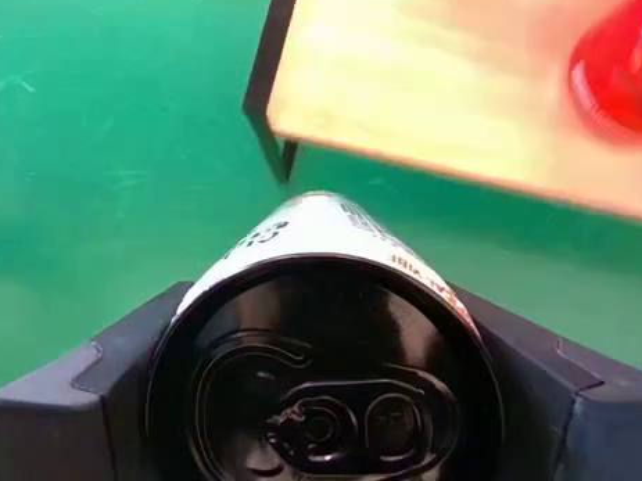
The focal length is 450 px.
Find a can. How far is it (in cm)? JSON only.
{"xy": [325, 379], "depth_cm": 7.0}
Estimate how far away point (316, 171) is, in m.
0.370
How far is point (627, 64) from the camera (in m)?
0.171
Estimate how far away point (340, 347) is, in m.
0.071
